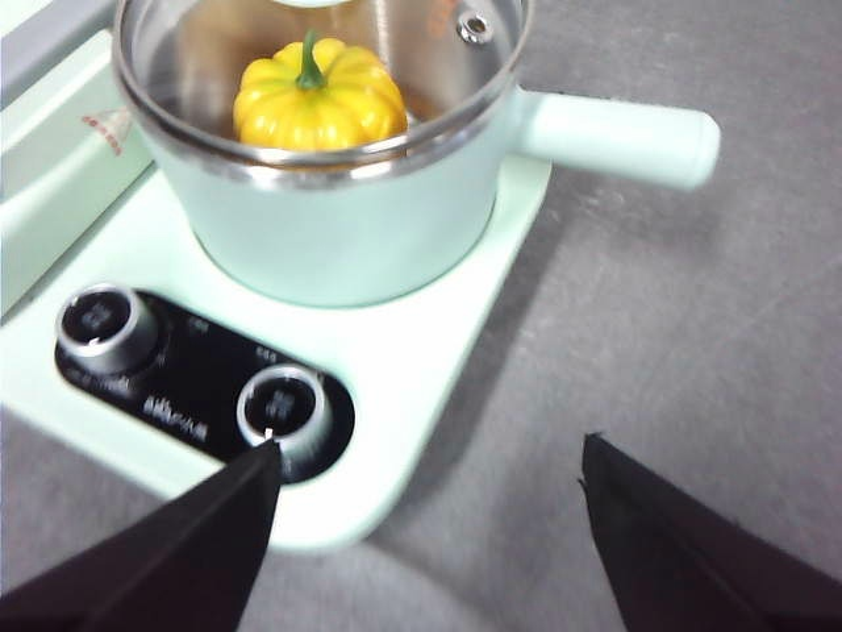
the pumpkin at (319,96) offset above or below gripper aim (wrist camera): up: 7 centimetres
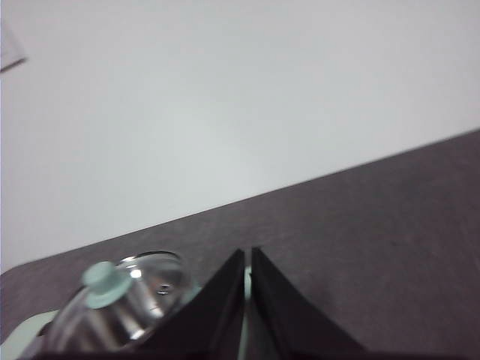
the lid knob at (105,282) offset above or below gripper aim (wrist camera): down: 14 centimetres
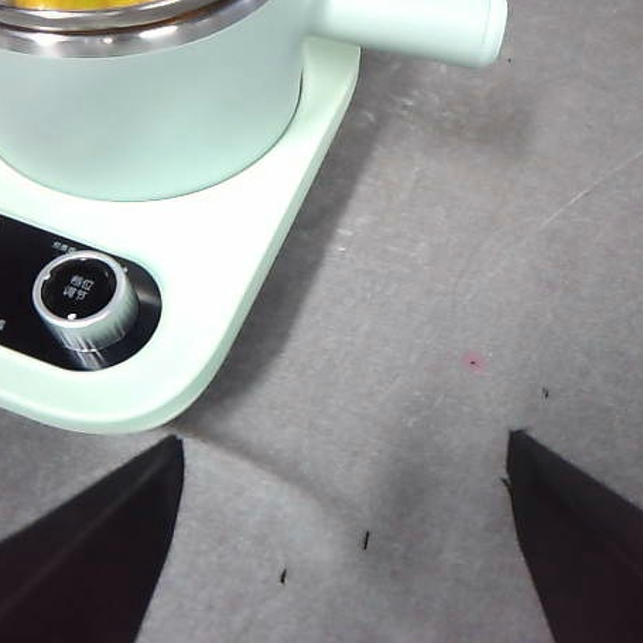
the steamer at (137,106) offset above or below gripper aim (wrist camera): up: 5 centimetres
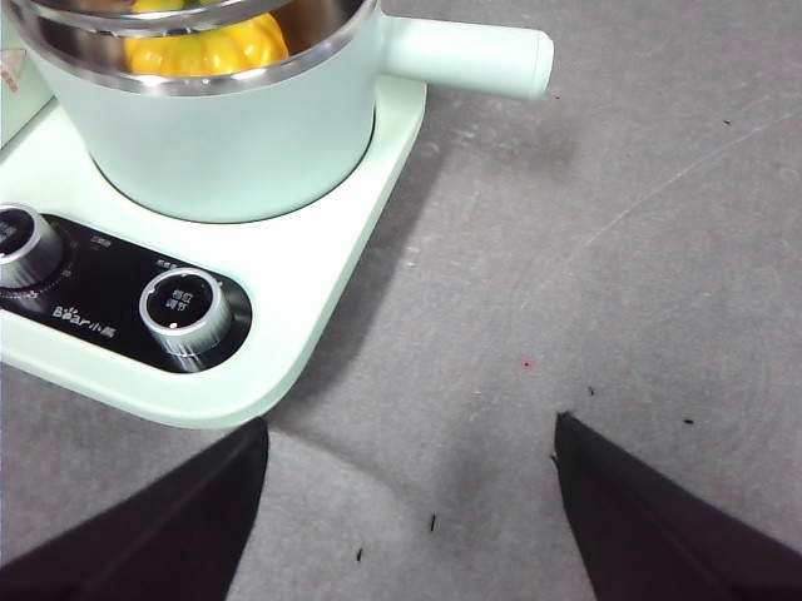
the small steamer at (226,124) offset above or below gripper aim (wrist camera): up: 6 centimetres
